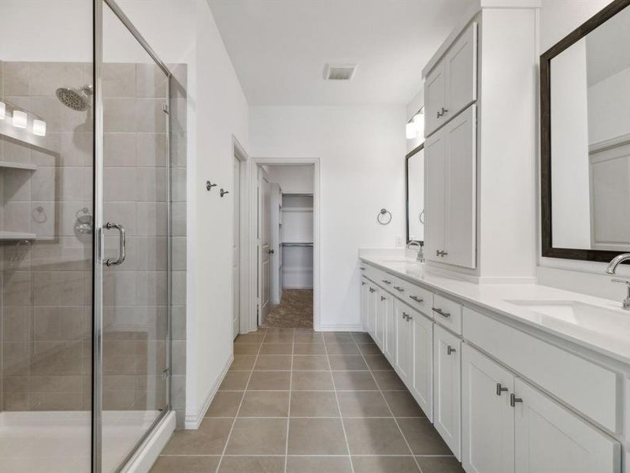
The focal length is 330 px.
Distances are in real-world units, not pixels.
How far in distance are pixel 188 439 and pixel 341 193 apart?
289cm

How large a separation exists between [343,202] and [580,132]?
8.29 ft

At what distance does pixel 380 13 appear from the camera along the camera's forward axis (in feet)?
7.75

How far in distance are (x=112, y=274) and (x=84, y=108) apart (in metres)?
0.73

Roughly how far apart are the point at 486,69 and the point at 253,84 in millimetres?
2299

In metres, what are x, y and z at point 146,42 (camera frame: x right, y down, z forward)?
(-0.91, -1.04, 1.73)

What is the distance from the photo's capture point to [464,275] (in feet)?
6.76

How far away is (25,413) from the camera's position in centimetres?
119

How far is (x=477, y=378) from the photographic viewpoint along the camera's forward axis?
1.40 m

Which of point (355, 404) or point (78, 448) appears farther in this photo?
point (355, 404)

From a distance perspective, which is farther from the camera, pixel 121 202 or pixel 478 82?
pixel 478 82

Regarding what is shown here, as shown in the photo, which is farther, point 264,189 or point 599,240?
point 264,189

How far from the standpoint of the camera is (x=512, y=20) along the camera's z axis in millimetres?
1899

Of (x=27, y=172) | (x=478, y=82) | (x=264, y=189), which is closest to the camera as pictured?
(x=27, y=172)

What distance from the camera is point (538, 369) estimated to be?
105 centimetres

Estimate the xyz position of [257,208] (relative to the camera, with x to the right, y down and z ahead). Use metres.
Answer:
(-0.71, -0.34, 3.97)

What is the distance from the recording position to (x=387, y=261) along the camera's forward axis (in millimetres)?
3642

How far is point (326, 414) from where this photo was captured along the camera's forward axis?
2136 millimetres

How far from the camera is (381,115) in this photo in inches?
156

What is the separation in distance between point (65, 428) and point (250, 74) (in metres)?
3.06

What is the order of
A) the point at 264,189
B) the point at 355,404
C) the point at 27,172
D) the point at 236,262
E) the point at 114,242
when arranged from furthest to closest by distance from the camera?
the point at 264,189 > the point at 236,262 > the point at 355,404 > the point at 114,242 > the point at 27,172

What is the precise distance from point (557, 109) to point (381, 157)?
2.30m

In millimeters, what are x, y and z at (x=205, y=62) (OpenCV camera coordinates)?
(-725, -1150, 2143)
